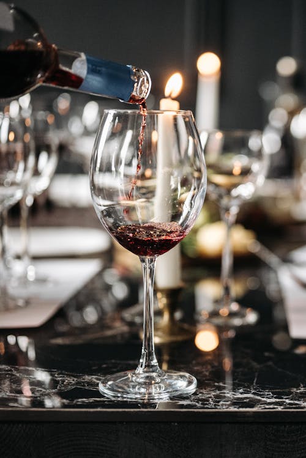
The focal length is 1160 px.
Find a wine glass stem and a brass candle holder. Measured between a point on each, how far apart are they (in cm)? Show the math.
Wine glass stem: at (148, 319), depth ≈ 92.8 cm
Brass candle holder: at (169, 319), depth ≈ 110.8 cm
Gap in the image plane ≈ 2.4 cm
Depth gap = 110.8 - 92.8 = 18.0 cm
Distance = sqrt(gap in the image plane^2 + depth gap^2) = sqrt(2.4^2 + 18.0^2) = 18.2 cm
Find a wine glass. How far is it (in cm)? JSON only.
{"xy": [149, 216], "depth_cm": 91.5}
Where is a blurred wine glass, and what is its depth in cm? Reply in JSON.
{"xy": [228, 194], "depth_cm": 120.9}
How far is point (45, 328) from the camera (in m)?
1.127
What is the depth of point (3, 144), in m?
1.150
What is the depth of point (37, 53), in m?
0.926
